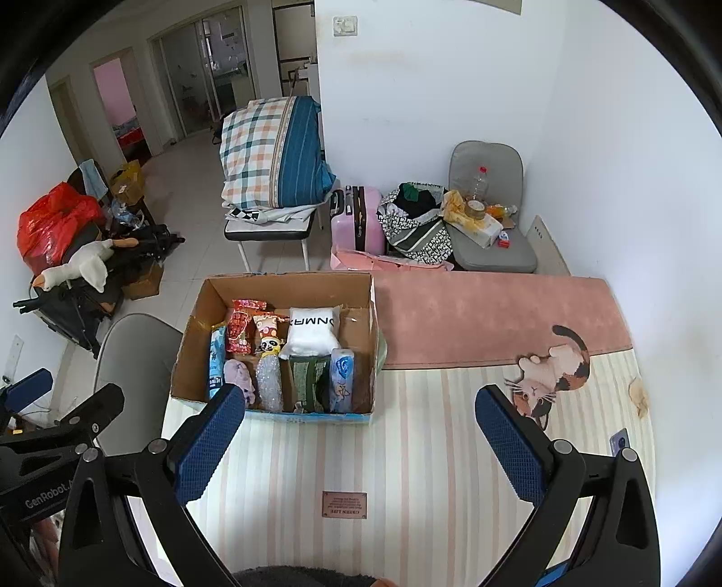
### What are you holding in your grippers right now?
Nothing

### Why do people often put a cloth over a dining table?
It protects the surface from spills and scratches.

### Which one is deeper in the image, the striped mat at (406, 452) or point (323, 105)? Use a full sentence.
Between point (323, 105) and the striped mat at (406, 452), the more distant from the lens is point (323, 105).

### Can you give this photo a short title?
Packed cardboard box at home

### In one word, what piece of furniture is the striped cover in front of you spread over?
Table

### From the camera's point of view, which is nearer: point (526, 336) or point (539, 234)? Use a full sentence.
Of point (526, 336) and point (539, 234), the lower depth value goes to point (526, 336).

